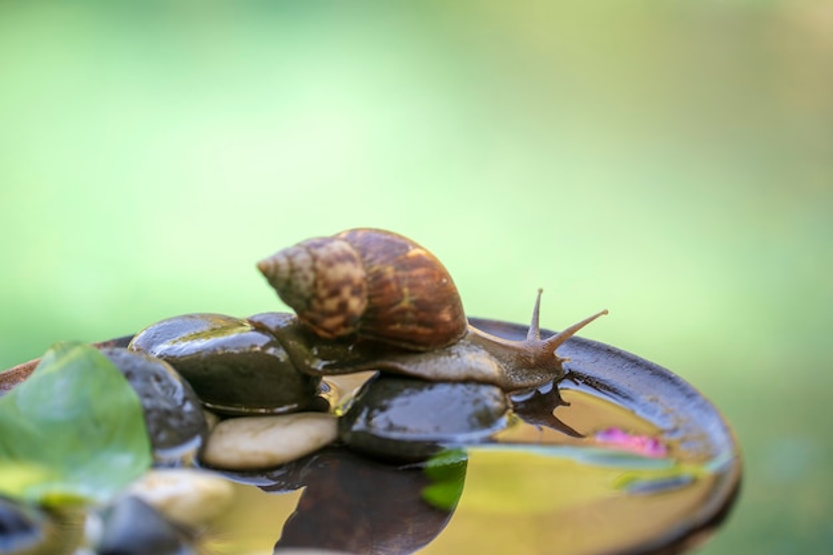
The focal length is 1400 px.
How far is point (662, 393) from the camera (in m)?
0.419
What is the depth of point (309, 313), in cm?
40.5
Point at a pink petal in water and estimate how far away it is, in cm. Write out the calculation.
Position in the image: (632, 442)
Opposite edges: (596, 433), (667, 451)
Size in pixels = √((667 − 596)² + (451 − 433)²) = 73 px
Actual size ≈ 2.0 cm
Distance from the camera = focal length × actual size / size in pixels = 1400 × 2.0 / 73 = 38.4 cm
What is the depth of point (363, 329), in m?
0.414
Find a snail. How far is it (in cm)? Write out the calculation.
Position in the image: (395, 314)
Opposite edges: (260, 269), (563, 370)
Size in pixels = √((563 − 260)² + (370 − 269)²) = 319 px
Actual size ≈ 9.4 cm
Distance from the camera = focal length × actual size / size in pixels = 1400 × 9.4 / 319 = 41.3 cm
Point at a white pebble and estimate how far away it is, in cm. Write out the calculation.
Position in the image: (268, 439)
Opposite edges: (202, 453), (337, 427)
Size in pixels = √((337 − 202)² + (453 − 427)²) = 137 px
Actual size ≈ 3.8 cm
Distance from the camera = focal length × actual size / size in pixels = 1400 × 3.8 / 137 = 38.8 cm
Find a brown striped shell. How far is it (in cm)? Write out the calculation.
Position in the image: (370, 288)
Opposite edges: (258, 264), (463, 312)
Size in pixels = √((463 − 258)² + (312 − 264)²) = 211 px
Actual size ≈ 6.2 cm
Distance from the camera = focal length × actual size / size in pixels = 1400 × 6.2 / 211 = 41.1 cm
